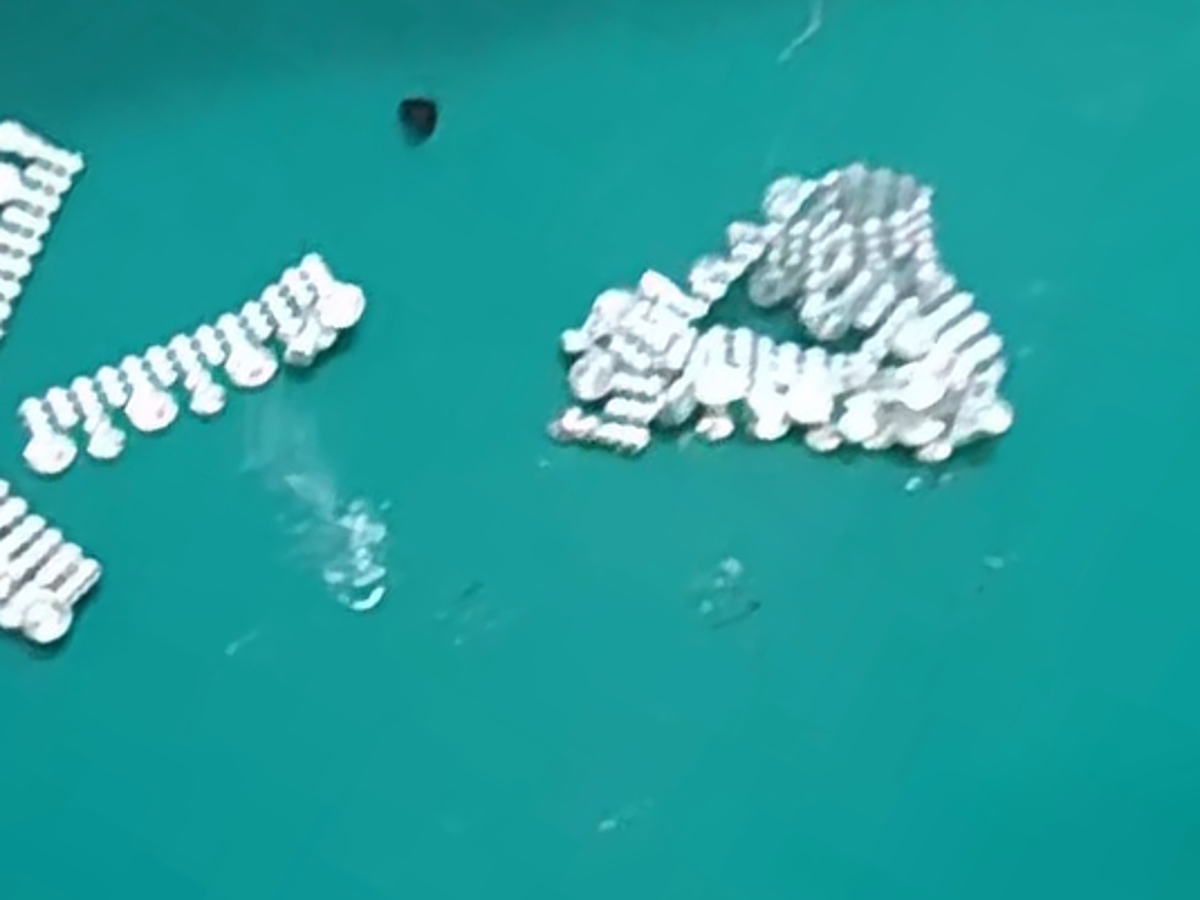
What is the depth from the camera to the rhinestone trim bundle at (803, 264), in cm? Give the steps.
Opposite edges: (561, 342), (1005, 354)
Physical size parallel to the image plane ≈ 9.8 cm
Size in pixels = sqrt((1005 - 561)^2 + (354 - 342)^2) = 444 px
Focal length ≈ 1530 px
Depth = focal length * physical size / size in pixels = 1530 * 9.8 / 444 = 33.8 cm
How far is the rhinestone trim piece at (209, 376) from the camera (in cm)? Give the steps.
Opposite edges: (21, 457), (358, 286)
Physical size parallel to the image plane ≈ 8.4 cm
Size in pixels = sqrt((358 - 21)^2 + (457 - 286)^2) = 378 px
Depth = focal length * physical size / size in pixels = 1530 * 8.4 / 378 = 34.0 cm
